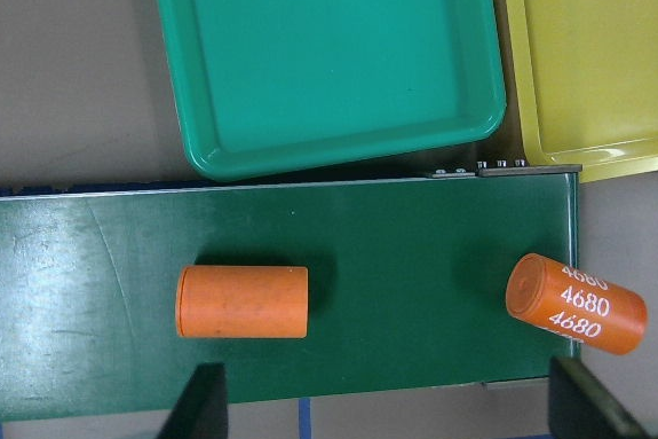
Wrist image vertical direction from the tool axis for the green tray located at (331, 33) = up
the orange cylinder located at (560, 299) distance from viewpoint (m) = 0.347
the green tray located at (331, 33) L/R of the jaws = left
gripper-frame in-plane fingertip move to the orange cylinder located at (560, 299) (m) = 0.128 right and 0.041 down
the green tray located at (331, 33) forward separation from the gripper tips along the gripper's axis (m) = 0.282
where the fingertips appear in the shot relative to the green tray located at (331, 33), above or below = below
